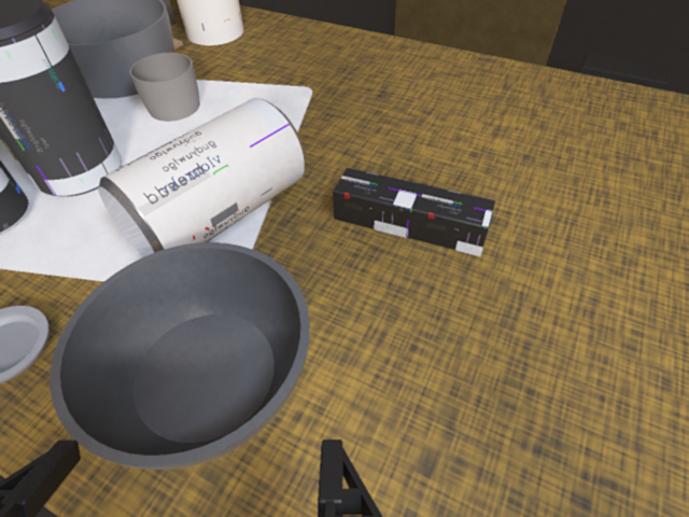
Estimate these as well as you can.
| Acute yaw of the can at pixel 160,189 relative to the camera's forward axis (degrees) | 45° |
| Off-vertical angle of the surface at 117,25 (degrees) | 8° |
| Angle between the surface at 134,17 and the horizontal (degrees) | 83° |
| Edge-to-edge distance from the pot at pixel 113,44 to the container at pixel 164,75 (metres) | 0.013 m |
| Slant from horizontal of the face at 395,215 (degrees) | 90° |
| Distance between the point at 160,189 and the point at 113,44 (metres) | 0.225 m |
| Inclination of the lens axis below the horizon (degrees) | 50° |
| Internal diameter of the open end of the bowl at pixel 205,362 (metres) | 0.109 m |
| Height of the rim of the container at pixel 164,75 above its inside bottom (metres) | 0.035 m |
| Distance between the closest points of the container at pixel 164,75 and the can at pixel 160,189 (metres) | 0.090 m |
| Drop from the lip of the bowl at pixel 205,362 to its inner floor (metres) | 0.038 m |
